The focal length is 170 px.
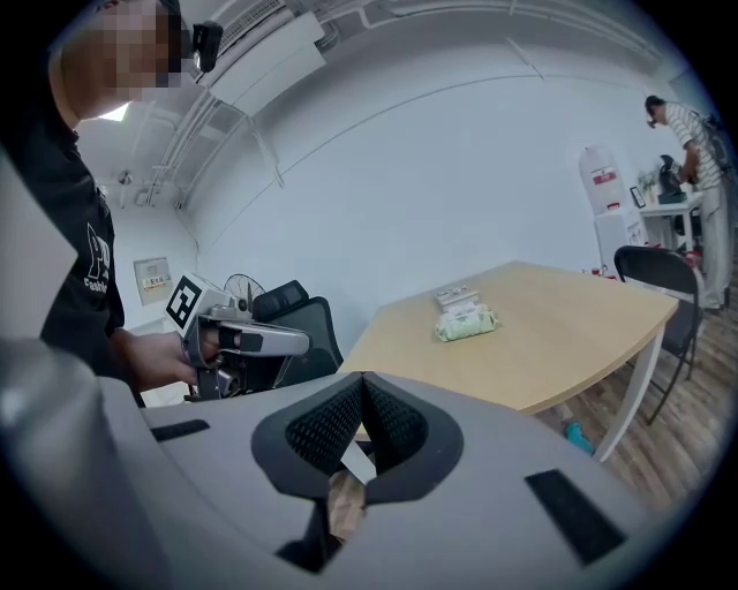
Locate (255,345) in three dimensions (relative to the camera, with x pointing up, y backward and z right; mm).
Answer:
(-60, -162, -117)

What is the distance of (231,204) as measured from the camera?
158.3 cm

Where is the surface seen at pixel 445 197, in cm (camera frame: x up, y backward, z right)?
(60.8, -102.5, 53.6)

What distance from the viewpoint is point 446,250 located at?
3.577ft

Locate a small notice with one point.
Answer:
(153, 280)

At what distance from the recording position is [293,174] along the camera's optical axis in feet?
4.29

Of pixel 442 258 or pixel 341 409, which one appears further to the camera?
pixel 442 258

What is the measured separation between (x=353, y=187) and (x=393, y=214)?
37.8 cm

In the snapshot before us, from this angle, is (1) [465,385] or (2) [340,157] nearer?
(1) [465,385]

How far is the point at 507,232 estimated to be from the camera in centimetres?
93.9

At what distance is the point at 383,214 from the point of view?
46.01 inches

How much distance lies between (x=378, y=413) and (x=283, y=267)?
1641mm

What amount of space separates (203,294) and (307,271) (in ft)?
4.37

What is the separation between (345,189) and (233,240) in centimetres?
143.3

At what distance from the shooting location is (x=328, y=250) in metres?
1.35

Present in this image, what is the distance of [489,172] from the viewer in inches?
35.29

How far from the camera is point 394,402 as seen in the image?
0.08m

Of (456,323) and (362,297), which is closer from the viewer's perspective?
(456,323)
